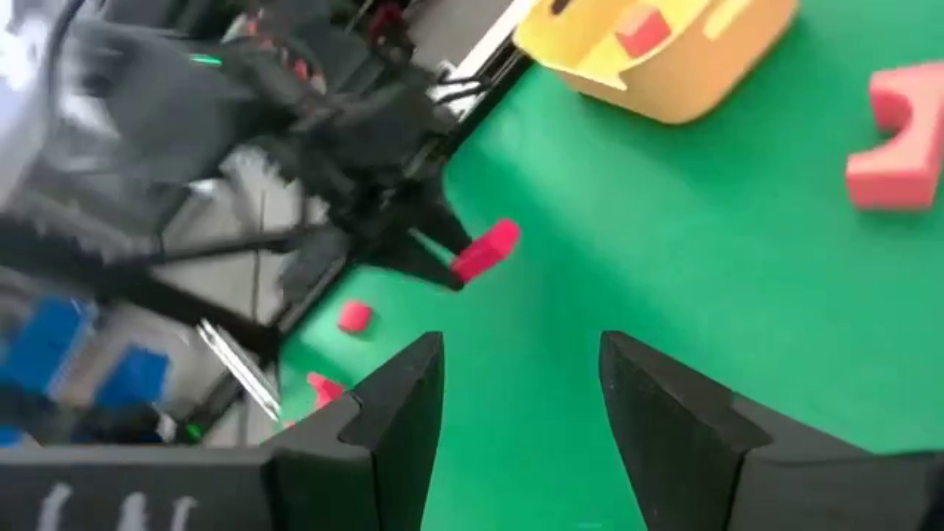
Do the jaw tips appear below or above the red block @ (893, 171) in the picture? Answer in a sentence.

In the picture, the jaw tips are below the red block @ (893, 171).

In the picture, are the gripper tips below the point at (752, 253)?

Yes.

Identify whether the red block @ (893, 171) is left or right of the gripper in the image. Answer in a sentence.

The red block @ (893, 171) lies to the gripper's right.

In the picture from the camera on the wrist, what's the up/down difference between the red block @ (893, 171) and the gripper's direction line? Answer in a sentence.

The gripper's vertical error to the red block @ (893, 171), expressed in its own frame, is 2.1 centimeters up.

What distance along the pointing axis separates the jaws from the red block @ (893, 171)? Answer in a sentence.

Moving straight along its axis, the tool tip reaches the level of the red block @ (893, 171) after 12.3 centimeters.

